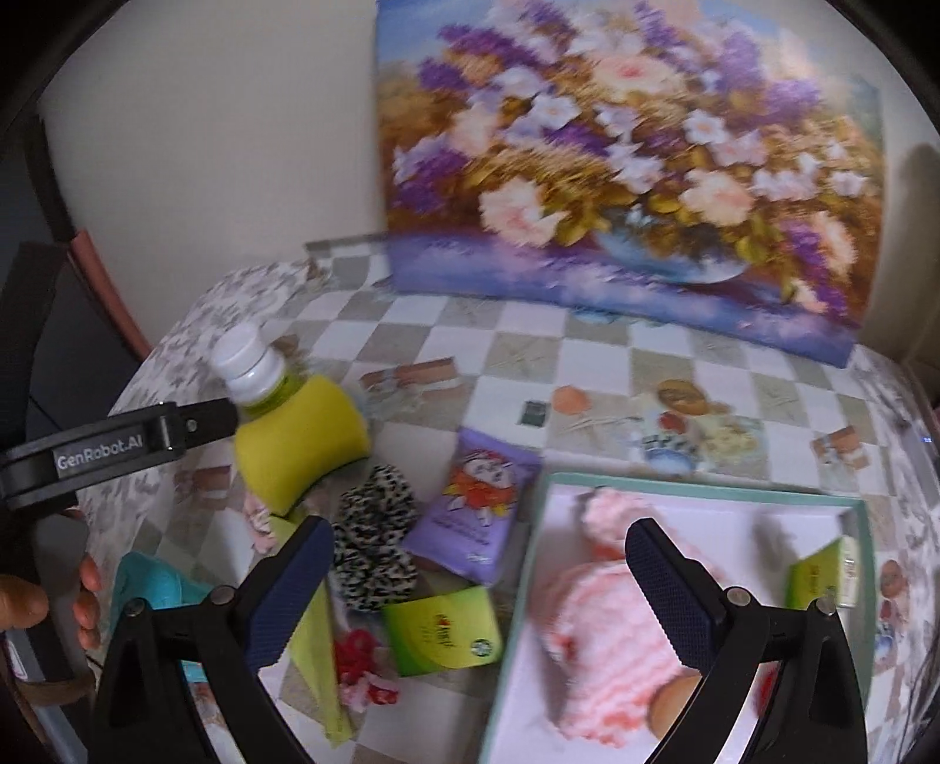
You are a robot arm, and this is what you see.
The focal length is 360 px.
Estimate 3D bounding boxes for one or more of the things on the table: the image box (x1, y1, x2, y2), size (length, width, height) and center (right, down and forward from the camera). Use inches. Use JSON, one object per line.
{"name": "purple snack packet", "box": [402, 428, 542, 586], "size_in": [3.9, 2.4, 0.8], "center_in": [0.2, 3.2, 9.2]}

